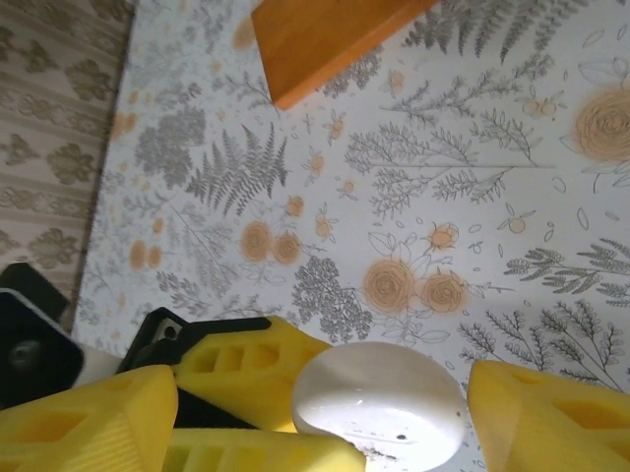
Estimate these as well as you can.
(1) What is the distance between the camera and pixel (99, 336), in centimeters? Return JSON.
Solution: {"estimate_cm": 53.6}
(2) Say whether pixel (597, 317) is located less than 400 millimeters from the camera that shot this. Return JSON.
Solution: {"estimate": true}
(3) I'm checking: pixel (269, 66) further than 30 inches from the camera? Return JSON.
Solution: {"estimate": false}
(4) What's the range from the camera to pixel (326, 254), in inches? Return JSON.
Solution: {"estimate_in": 12.9}
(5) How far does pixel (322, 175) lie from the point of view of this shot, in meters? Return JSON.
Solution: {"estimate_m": 0.341}
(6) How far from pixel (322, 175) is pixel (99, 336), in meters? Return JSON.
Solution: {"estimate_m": 0.416}
